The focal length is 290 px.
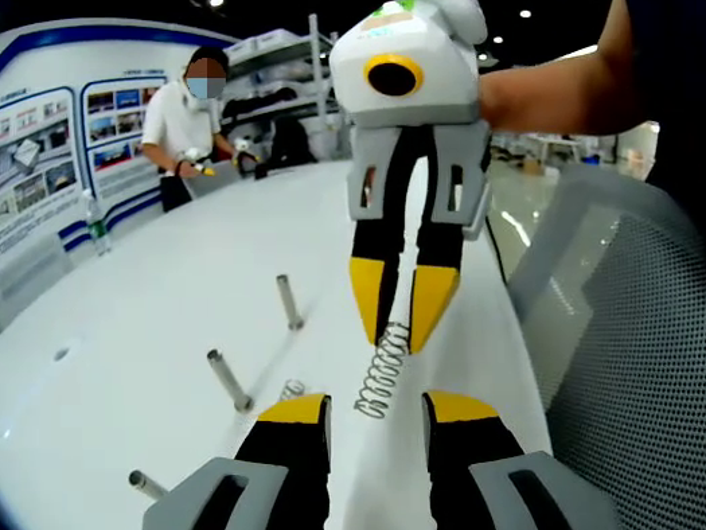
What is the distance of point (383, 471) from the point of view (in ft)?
0.46

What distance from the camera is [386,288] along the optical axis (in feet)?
0.49

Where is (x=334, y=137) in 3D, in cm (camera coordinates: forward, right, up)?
(224.3, -17.0, 107.1)

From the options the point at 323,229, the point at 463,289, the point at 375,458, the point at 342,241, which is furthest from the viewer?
the point at 323,229

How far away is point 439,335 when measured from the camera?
0.24 metres

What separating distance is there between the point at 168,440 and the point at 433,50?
302mm

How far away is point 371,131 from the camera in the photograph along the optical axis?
0.16 metres

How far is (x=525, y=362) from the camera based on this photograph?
195 millimetres

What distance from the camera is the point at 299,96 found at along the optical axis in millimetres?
2021

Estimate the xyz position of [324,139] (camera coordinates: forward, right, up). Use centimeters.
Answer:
(213.8, -23.8, 101.0)

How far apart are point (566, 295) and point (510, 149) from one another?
537.7 centimetres

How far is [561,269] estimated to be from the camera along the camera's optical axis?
0.750 feet

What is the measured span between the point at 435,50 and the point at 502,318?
0.24 metres

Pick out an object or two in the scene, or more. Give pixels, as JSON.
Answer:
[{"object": "blue-framed wall panels", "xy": [14, 154]}]

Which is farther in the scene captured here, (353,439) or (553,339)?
(553,339)

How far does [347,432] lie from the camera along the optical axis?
0.17 m

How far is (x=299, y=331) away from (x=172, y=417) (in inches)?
5.99

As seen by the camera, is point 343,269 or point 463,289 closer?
point 463,289
